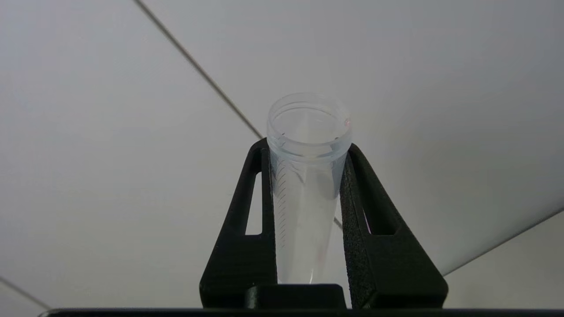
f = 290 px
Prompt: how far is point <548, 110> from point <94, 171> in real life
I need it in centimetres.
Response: About 54.2 cm.

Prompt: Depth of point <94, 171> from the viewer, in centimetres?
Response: About 33.5 cm.

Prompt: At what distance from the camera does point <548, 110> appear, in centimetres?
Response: About 33.2 cm.

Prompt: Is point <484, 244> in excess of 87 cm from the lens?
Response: No.

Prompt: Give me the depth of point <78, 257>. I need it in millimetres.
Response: About 386 mm.

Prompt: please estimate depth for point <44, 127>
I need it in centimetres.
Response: About 31.0 cm.

